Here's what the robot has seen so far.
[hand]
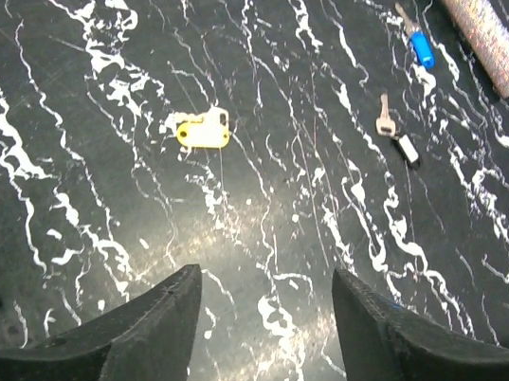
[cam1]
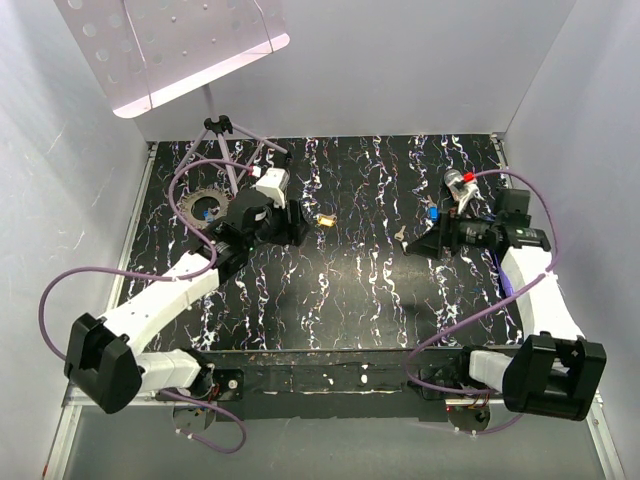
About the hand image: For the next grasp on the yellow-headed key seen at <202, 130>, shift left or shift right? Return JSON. {"estimate": "left"}
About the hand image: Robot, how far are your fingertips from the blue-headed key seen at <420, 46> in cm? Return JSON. {"estimate_cm": 44.1}
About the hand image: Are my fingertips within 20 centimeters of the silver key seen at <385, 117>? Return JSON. {"estimate": false}
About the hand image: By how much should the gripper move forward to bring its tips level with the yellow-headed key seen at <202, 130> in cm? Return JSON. {"estimate_cm": 21.6}
